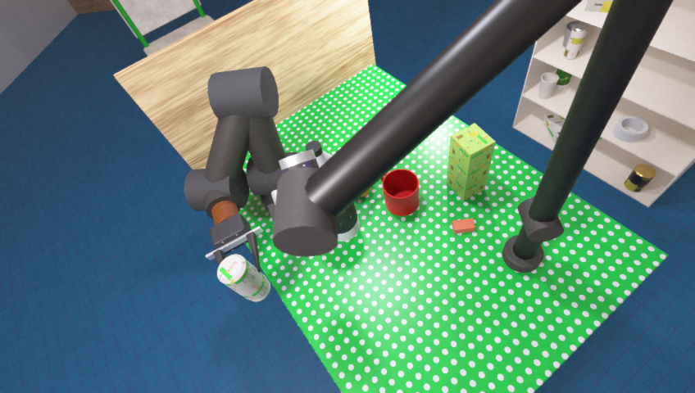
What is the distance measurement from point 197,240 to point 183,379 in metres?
0.65

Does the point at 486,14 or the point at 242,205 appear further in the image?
the point at 242,205

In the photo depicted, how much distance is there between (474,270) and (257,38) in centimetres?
82.1

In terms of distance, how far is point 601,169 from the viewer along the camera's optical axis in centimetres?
165.8

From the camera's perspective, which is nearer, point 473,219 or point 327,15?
point 473,219

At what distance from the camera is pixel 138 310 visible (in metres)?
1.67

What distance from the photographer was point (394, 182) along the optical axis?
94.7 cm

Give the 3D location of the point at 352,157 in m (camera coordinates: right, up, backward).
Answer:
(0.005, 0.034, -0.313)

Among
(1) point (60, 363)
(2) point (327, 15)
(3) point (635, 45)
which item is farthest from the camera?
(1) point (60, 363)

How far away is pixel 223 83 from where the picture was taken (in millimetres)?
751

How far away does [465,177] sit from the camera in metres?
0.85

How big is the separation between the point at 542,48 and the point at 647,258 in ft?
3.67

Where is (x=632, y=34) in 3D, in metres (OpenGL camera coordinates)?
(0.276, 0.157, -0.349)

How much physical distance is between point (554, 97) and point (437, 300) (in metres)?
1.35

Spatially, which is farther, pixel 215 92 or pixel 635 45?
pixel 215 92

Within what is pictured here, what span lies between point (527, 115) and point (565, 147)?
1.60 metres

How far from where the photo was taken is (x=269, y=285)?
78.7 centimetres

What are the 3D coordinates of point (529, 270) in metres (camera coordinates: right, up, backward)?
(0.392, -0.160, -0.780)

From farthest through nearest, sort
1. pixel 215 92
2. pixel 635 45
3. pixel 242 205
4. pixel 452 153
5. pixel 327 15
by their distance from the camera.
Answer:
pixel 327 15
pixel 242 205
pixel 452 153
pixel 215 92
pixel 635 45

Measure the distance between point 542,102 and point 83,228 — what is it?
2.49 metres

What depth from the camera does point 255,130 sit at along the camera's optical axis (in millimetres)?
813

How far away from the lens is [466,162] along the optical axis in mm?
805

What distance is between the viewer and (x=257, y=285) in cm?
73.8
